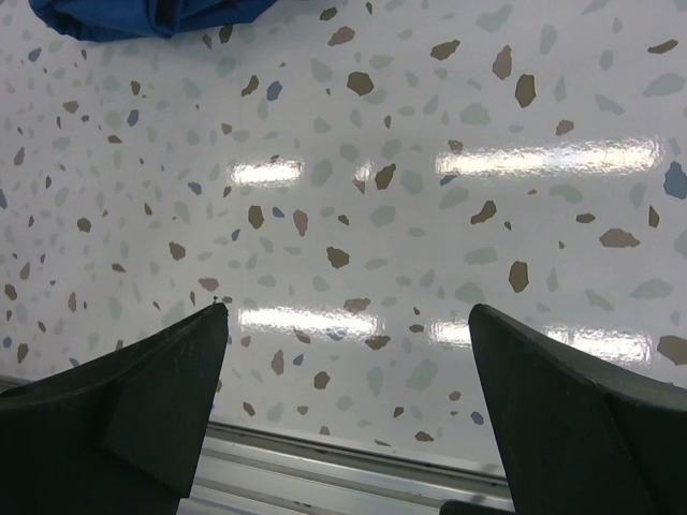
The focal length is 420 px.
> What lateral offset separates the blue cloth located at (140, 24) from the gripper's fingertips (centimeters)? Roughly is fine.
left by 14
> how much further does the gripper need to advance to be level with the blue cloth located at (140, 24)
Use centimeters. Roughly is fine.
23
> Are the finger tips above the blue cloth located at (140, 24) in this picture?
no
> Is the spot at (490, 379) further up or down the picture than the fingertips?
down
